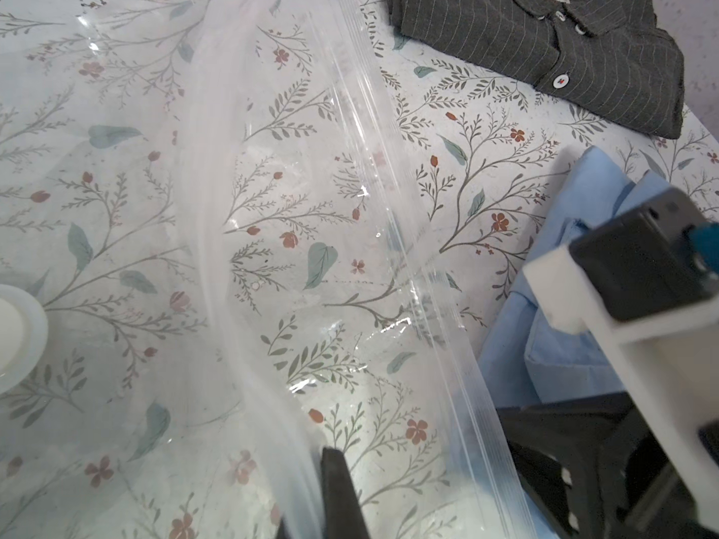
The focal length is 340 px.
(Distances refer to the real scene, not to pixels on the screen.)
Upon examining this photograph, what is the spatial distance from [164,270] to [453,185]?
20.9 cm

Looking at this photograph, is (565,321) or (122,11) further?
(122,11)

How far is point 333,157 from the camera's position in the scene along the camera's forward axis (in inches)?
9.72

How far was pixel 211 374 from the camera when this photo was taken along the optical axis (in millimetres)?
181

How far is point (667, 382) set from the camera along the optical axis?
0.365ft

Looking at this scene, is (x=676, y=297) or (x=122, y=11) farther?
(x=122, y=11)

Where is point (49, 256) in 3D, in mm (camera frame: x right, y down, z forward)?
(-176, -7, 177)

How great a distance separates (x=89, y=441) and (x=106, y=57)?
0.236 m

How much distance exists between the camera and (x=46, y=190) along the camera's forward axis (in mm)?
188

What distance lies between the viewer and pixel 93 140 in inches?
8.07

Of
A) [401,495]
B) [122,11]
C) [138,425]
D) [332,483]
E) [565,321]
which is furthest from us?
[122,11]

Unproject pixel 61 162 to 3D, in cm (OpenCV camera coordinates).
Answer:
(-18.5, -6.3, 19.5)

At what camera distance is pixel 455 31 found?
30.9 centimetres

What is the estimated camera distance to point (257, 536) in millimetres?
163

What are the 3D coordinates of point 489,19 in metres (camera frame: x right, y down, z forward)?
(0.112, -0.206, 0.313)

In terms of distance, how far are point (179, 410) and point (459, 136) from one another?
27.0 centimetres

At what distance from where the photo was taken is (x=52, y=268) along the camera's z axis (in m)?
0.176

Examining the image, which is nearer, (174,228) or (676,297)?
(676,297)

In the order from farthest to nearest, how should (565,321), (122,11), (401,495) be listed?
1. (122,11)
2. (401,495)
3. (565,321)

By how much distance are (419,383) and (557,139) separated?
25.1 centimetres

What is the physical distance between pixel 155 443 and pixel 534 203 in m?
0.299

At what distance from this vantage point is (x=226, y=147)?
227 mm

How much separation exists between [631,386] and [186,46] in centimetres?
31.6
